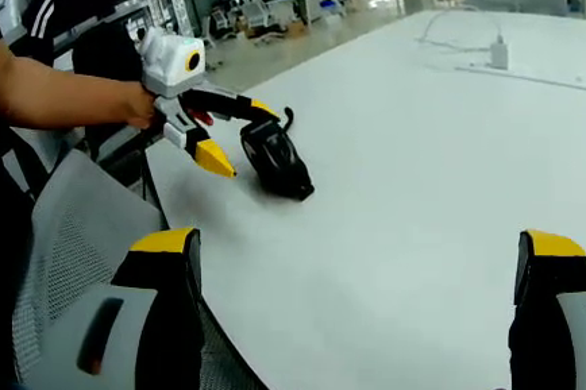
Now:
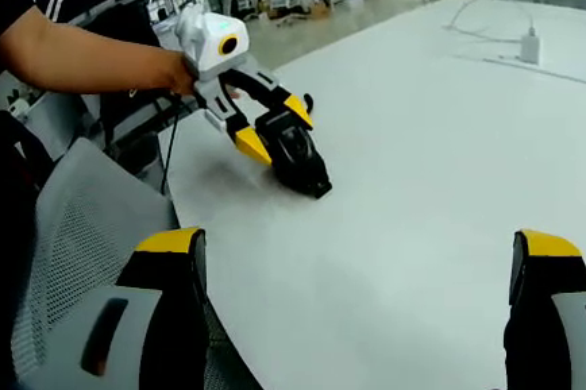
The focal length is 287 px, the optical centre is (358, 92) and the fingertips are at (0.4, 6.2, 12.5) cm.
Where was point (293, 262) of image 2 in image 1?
[282, 263]
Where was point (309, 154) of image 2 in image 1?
[292, 160]
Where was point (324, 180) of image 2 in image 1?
[307, 183]
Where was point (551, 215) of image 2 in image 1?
[539, 216]
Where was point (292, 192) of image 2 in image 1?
[277, 197]
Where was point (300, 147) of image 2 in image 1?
[283, 153]
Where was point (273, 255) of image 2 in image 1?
[262, 258]
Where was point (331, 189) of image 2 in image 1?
[314, 192]
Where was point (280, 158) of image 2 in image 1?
[265, 165]
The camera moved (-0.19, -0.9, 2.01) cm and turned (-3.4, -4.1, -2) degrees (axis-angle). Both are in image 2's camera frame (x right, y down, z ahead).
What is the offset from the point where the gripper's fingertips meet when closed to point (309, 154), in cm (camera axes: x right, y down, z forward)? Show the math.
Same point in image 1: (292, 160)
Lens distortion: too large to triangulate
Depth by eye ~ 29.9 cm
Right of the camera ~ -5.2 cm
Down from the camera ~ 6.6 cm
Offset = (right, down, depth) - fingertips = (-5.2, 6.6, 29.9) - (0.4, 6.2, 12.5) = (-5.6, 0.4, 17.4) cm
Is that point where the fingertips would close? no
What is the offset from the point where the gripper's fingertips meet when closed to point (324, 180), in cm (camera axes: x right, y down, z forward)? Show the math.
Same point in image 1: (307, 183)
Lens distortion: too large to triangulate
Depth by eye ~ 30.1 cm
Right of the camera ~ -3.7 cm
Down from the camera ~ 9.6 cm
Offset = (right, down, depth) - fingertips = (-3.7, 9.6, 30.1) - (0.4, 6.2, 12.5) = (-4.1, 3.4, 17.6) cm
Is that point where the fingertips would close? no
